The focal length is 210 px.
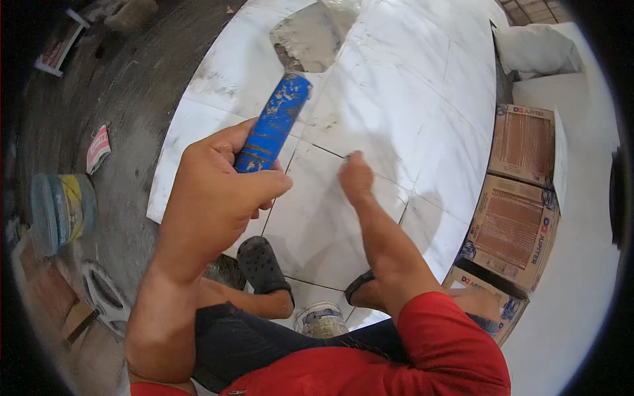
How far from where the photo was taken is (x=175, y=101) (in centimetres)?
48.7

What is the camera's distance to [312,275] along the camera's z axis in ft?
2.033

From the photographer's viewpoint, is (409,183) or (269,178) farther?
(409,183)

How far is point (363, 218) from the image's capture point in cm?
40.3

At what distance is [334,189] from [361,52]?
1.518 feet

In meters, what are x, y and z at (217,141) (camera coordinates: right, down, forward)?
(-0.076, -0.044, 0.140)

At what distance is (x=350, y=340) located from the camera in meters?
0.334

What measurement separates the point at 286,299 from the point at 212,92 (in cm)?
63.8

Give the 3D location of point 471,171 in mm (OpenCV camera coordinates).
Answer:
(673, -117, 683)

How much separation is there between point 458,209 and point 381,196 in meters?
0.384

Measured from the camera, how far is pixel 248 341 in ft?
0.786

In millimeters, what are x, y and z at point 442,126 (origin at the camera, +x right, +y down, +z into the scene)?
(473, -268, 618)

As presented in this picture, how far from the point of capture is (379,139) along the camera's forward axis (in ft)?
1.936

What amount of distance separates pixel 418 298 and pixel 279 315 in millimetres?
389

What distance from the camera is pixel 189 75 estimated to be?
47.3 cm

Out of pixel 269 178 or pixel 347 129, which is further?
pixel 347 129

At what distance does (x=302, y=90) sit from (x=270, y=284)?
1.695 feet

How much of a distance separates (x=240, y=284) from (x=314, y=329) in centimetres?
29.3

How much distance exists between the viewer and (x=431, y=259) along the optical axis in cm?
68.9

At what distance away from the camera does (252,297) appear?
1.278 ft
